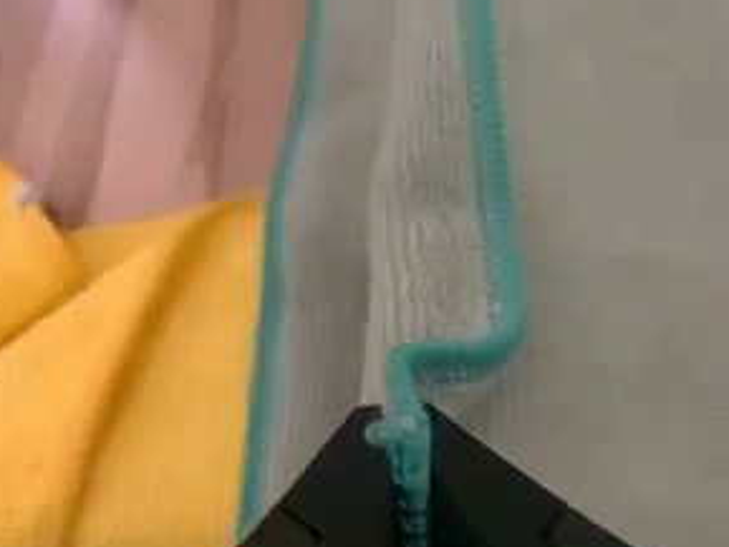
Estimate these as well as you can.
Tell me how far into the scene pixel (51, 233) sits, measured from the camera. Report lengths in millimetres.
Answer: Pixel (51, 233) sits about 227 millimetres away.
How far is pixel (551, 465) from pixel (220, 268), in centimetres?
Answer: Approximately 9.2 centimetres.
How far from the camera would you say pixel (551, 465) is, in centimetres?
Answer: Close to 14.4 centimetres.
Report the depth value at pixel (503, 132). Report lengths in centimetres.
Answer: Pixel (503, 132) sits about 19.4 centimetres away.
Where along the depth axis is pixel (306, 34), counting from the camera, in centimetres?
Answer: About 25.6 centimetres from the camera.
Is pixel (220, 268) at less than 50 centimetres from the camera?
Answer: yes
